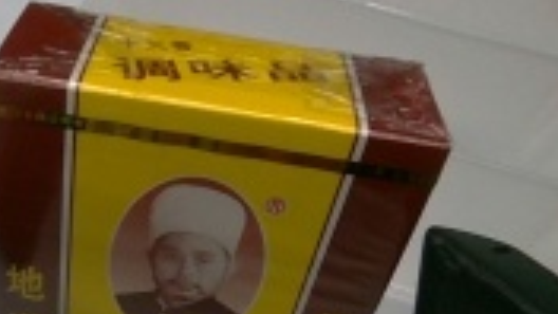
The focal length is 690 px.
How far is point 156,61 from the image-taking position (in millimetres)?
93

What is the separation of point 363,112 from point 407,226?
1.7cm

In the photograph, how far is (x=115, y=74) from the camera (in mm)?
88

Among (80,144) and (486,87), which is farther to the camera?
(486,87)

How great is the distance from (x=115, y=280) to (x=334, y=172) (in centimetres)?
3.7

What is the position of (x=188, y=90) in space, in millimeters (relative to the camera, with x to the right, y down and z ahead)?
(-12, -8, 88)

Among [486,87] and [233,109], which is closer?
[233,109]

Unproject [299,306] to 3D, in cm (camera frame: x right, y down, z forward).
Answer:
(0.3, 2.3, 10.5)

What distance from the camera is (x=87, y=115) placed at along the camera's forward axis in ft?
0.282

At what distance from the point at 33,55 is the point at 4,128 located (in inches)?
0.40

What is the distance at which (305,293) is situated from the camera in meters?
0.104

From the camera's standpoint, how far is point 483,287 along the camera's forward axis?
8.6 cm

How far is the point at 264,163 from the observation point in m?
0.091

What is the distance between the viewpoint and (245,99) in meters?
0.089

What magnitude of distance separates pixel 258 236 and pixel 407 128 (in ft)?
0.080

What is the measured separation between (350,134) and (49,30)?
0.142 feet

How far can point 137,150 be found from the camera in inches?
3.51

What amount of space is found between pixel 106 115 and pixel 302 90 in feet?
0.086

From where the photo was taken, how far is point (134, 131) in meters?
0.088

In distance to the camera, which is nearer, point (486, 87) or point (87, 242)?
point (87, 242)

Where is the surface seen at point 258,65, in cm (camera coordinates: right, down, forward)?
(-0.3, -1.3, 9.8)
